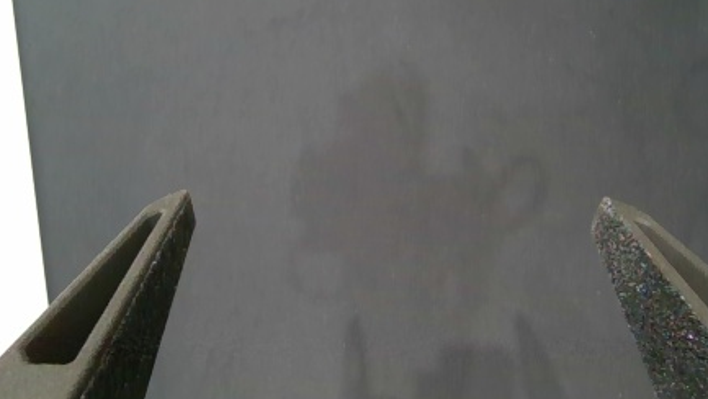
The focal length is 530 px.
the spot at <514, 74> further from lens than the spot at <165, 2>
No.
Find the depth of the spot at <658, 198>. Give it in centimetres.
Approx. 32 cm.
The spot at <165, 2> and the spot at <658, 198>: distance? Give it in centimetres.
Approx. 38 cm.
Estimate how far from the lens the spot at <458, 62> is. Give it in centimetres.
Approx. 37 cm.
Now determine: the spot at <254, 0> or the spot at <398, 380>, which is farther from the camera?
The spot at <254, 0>.
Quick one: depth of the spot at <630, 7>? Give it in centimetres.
Approx. 35 cm.
